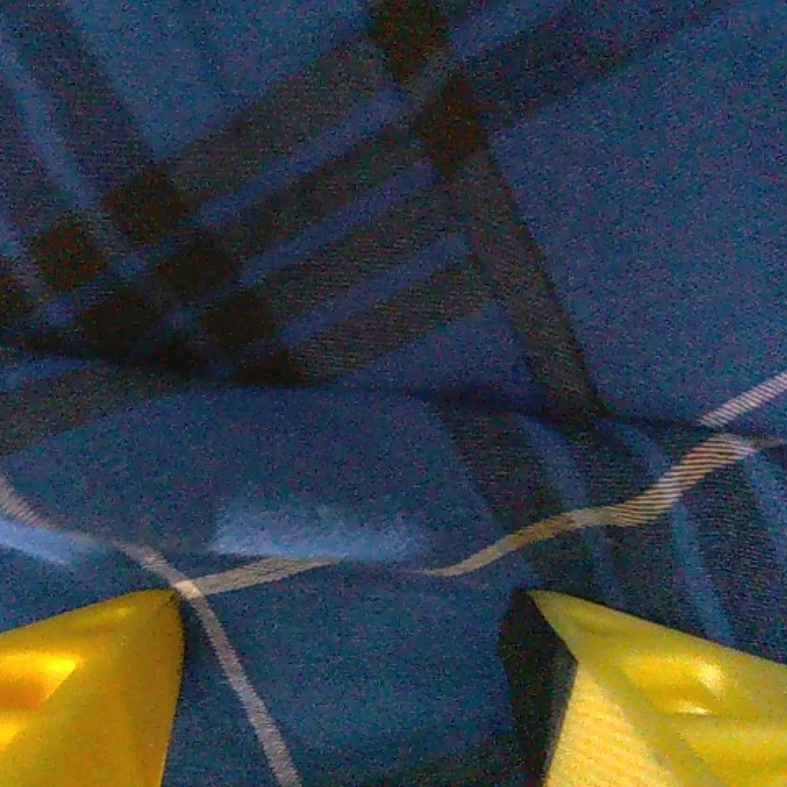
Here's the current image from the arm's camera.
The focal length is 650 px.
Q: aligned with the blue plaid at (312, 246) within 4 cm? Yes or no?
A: no
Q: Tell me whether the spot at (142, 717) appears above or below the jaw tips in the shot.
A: below
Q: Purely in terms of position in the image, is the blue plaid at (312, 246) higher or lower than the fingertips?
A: higher
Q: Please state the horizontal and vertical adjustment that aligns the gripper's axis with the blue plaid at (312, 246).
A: 0.5 cm left and 5.3 cm up
